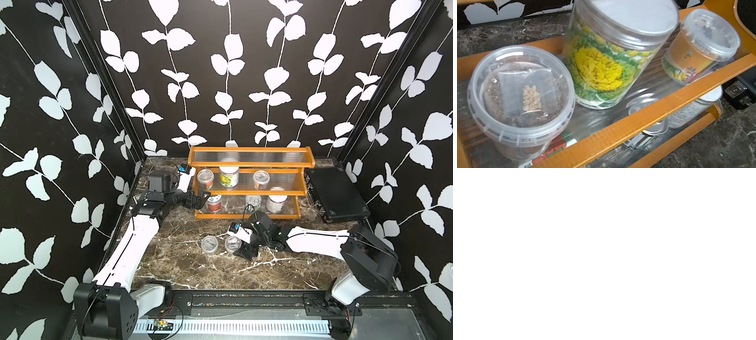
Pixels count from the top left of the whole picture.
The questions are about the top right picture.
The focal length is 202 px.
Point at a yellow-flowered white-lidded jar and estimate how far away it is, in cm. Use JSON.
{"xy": [610, 57], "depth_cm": 15.9}
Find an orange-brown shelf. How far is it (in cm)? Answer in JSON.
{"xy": [607, 138], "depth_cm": 20.1}
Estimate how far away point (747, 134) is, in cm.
48.9
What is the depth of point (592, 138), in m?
0.20
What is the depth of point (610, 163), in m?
0.36
